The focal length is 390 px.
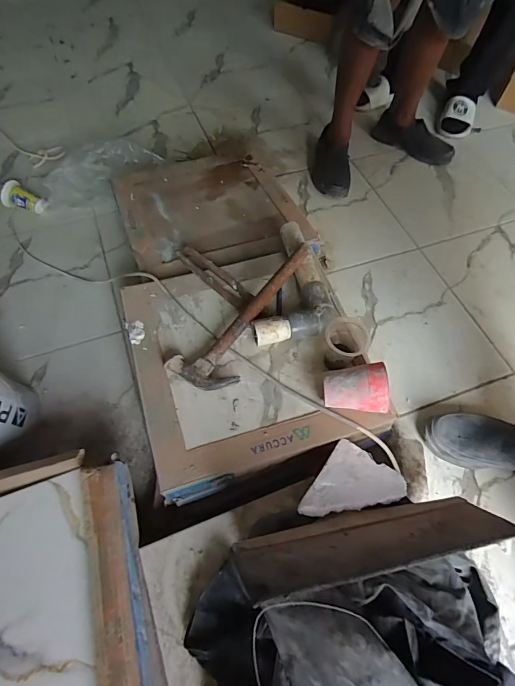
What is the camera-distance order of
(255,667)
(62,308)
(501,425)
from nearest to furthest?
(255,667) → (501,425) → (62,308)

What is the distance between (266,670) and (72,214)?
1121 mm

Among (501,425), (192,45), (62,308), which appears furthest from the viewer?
(192,45)

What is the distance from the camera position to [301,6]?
1.634 meters

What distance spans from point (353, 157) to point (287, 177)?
0.247m

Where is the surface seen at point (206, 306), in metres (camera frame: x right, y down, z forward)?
(-0.099, -0.071, 0.764)

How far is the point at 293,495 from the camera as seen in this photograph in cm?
62.5

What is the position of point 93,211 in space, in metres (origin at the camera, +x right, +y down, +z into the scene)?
(-0.462, -0.371, 1.100)

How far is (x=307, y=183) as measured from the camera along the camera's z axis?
1.188 metres

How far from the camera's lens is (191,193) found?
3.314 feet

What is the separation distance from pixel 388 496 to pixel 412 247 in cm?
73.6

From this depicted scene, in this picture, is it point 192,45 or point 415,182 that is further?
point 192,45

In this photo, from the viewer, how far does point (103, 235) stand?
106.3 centimetres

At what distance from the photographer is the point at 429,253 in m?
1.071

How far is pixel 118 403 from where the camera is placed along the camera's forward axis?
0.814 meters

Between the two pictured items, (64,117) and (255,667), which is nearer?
(255,667)

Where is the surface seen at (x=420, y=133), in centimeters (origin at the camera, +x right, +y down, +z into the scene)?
(51.6, -66.4, 123.8)

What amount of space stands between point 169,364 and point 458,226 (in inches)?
36.87

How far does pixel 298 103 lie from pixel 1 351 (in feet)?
4.175

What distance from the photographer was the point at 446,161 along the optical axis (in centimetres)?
124.1

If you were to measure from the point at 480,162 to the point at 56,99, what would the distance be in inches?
61.50

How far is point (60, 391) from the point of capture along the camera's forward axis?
822 mm

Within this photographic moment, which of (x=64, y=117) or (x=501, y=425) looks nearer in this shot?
(x=501, y=425)
